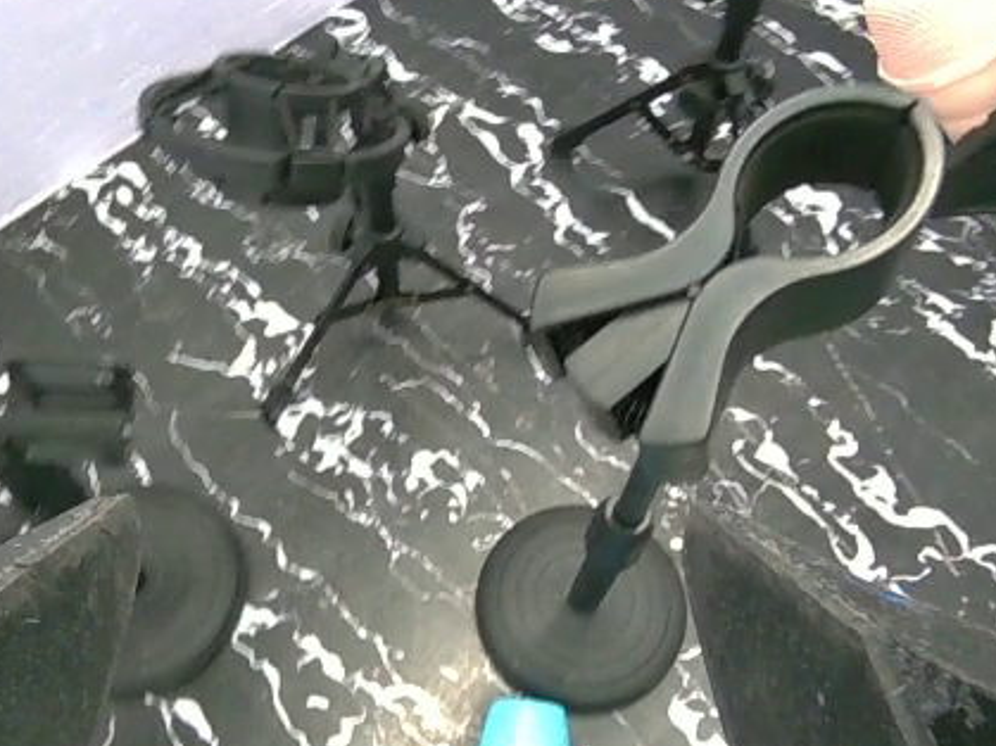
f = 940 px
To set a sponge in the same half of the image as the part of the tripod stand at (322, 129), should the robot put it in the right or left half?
left
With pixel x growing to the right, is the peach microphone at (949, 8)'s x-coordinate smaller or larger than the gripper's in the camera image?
larger
